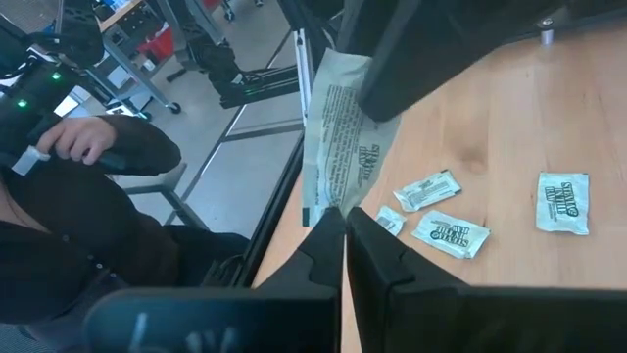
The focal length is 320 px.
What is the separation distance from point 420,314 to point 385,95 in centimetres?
6.7

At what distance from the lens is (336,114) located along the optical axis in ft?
0.344

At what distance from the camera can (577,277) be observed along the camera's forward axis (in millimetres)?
224

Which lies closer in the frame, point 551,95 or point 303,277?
point 303,277

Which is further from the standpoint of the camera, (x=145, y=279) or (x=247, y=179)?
(x=247, y=179)

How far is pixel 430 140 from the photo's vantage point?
37.5 centimetres

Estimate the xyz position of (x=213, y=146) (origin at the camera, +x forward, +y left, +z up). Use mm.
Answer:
(2553, 787, 241)

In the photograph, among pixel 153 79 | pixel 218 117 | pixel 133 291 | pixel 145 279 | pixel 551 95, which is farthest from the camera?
pixel 153 79

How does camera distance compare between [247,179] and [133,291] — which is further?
[247,179]

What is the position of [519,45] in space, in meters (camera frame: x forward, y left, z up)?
(0.410, -0.273, 0.171)

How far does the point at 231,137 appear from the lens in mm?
2561

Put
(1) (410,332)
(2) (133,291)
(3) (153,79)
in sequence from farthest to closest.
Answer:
(3) (153,79)
(1) (410,332)
(2) (133,291)

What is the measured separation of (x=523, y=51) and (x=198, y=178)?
225.4cm

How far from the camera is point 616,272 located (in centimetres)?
21.6

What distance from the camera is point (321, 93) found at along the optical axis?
0.106 meters

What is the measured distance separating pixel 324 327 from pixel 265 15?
172.09 inches

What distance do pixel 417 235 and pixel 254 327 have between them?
0.292 metres

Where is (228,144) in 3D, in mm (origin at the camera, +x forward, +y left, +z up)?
(2491, 644, 250)

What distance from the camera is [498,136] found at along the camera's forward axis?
0.334 meters

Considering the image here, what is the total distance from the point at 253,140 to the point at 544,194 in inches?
85.86

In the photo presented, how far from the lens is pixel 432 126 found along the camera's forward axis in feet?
1.277

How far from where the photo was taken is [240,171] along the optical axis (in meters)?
2.146

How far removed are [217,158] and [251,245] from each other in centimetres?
215.1
